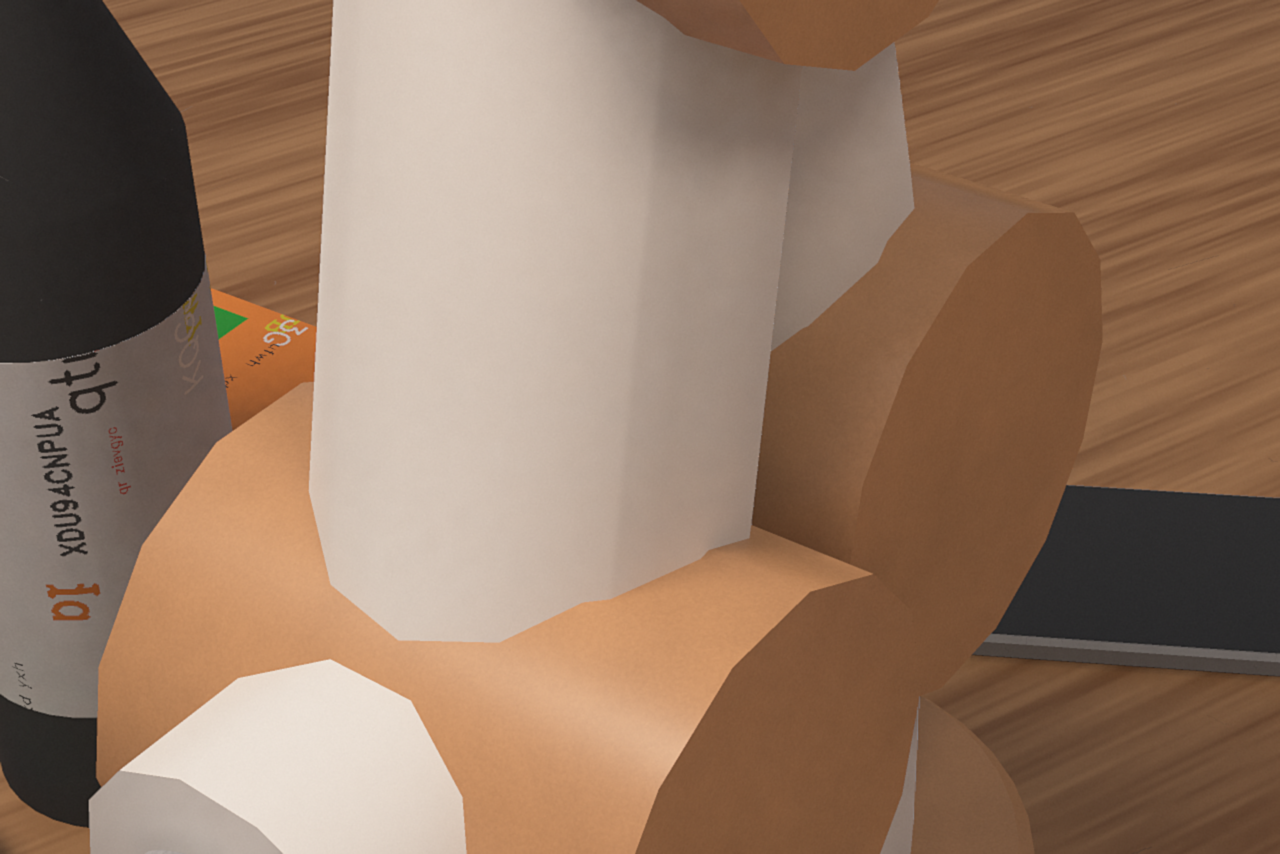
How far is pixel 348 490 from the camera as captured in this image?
43.0 centimetres

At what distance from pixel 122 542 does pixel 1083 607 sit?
0.275 metres

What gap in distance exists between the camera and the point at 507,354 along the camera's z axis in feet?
1.332

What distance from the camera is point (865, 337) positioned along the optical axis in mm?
465

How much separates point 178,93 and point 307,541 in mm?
598

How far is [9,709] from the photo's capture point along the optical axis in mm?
652

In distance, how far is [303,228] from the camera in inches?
36.13

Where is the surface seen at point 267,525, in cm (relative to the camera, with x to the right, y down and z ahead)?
(-6.7, 1.8, 44.9)

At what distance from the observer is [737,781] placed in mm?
423

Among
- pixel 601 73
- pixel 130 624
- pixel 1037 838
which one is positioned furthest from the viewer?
pixel 1037 838

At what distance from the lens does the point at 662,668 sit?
16.15 inches

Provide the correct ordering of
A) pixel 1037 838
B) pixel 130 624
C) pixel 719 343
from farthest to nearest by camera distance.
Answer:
1. pixel 1037 838
2. pixel 130 624
3. pixel 719 343

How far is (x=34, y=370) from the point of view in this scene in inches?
22.82

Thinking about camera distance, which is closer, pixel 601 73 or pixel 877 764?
pixel 601 73

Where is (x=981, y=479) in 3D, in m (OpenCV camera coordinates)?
(0.069, 0.011, 0.507)

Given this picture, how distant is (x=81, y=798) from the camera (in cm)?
66.0

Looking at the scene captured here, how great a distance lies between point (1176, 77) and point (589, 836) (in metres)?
0.663

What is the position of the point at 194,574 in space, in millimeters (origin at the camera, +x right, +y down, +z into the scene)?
(-80, 26, 448)

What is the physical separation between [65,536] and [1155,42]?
570mm

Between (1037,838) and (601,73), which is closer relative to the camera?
(601,73)

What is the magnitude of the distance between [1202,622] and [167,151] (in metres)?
0.322

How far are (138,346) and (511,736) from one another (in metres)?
0.212
